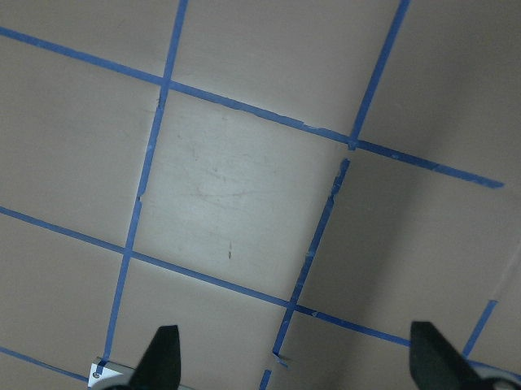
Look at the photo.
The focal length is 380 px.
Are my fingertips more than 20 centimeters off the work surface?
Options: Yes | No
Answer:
Yes
